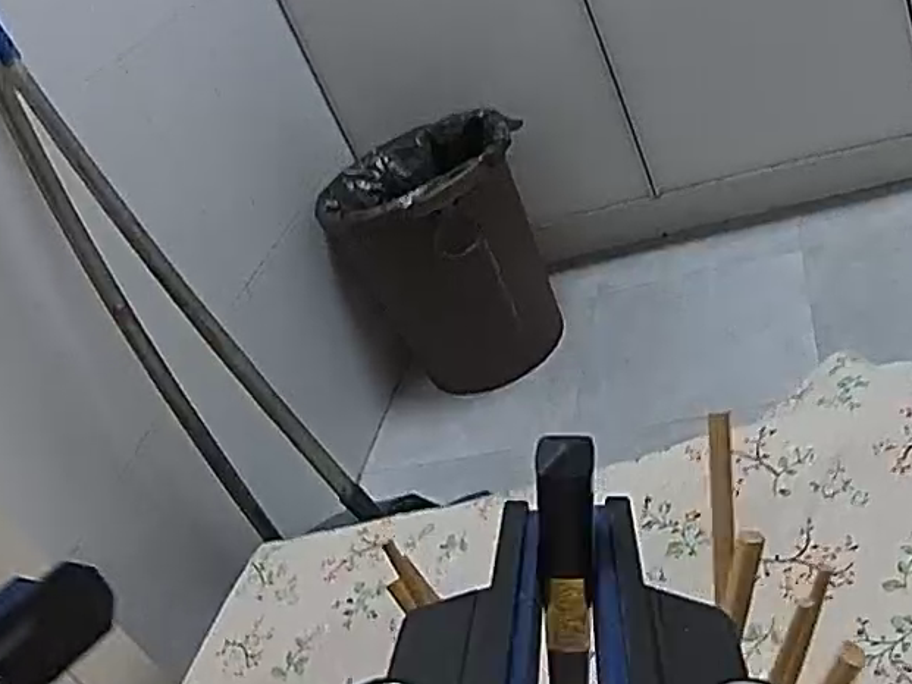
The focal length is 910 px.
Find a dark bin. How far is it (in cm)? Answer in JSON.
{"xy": [423, 217], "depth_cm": 102.8}
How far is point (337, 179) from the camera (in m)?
1.171
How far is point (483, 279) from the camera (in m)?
1.109
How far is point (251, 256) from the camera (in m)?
1.015
